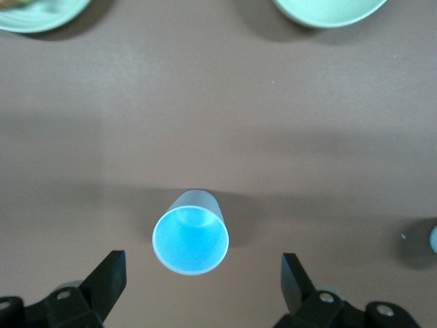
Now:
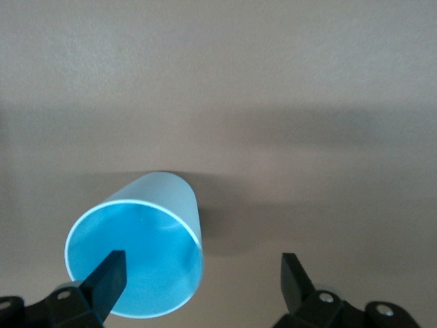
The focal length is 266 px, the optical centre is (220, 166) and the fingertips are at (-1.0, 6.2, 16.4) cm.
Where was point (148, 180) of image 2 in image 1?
[192, 194]
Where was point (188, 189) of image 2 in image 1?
[216, 202]
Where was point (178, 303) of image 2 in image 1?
[207, 267]
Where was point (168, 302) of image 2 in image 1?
[200, 267]
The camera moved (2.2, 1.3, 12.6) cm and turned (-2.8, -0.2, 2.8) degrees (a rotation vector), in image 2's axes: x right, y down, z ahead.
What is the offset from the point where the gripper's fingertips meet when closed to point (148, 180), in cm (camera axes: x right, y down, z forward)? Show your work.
Match in image 1: (192, 194)
Lens distortion: small
Corrected for the turn = (192, 194) rotated by (2.8, 0.2, -2.8) degrees = (194, 182)
Parallax in x = 194 − 148 = 46 px
Pixels from centre = 194 − 220 = -26 px
Depth = (focal length × move right − pixels from centre × move ahead) / parallax = (266 × 2.2 − (-26) × 12.6) / 46 = (585.2 − (-327.6)) / 46 = 912.8 / 46 = 19.8 cm
Right of the camera = (x − centre x) × depth / focal length = (148 − 220) × 19.8 / 266 = -5.4 cm
Down from the camera = (y − centre y) × depth / focal length = (180 − 166) × 19.8 / 266 = 1.0 cm
Offset = (right, down, depth) − fingertips = (-5.4, 1.0, 19.8) − (-1.0, 6.2, 16.4) = (-4.4, -5.2, 3.4) cm
Between the fingers? no
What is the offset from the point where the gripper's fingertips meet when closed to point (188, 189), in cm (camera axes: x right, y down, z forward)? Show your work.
Match in image 1: (216, 202)
Lens distortion: small
Corrected for the turn = (216, 202) rotated by (2.8, 0.2, -2.8) degrees = (218, 189)
Parallax in x = 218 − 188 = 30 px
Pixels from centre = 218 − 220 = -2 px
Depth = (focal length × move right − pixels from centre × move ahead) / parallax = (266 × 2.2 − (-2) × 12.6) / 30 = (585.2 − (-25.2)) / 30 = 610.4 / 30 = 20.3 cm
Right of the camera = (x − centre x) × depth / focal length = (188 − 220) × 20.3 / 266 = -2.4 cm
Down from the camera = (y − centre y) × depth / focal length = (189 − 166) × 20.3 / 266 = 1.8 cm
Offset = (right, down, depth) − fingertips = (-2.4, 1.8, 20.3) − (-1.0, 6.2, 16.4) = (-1.4, -4.4, 3.9) cm
Between the fingers? no
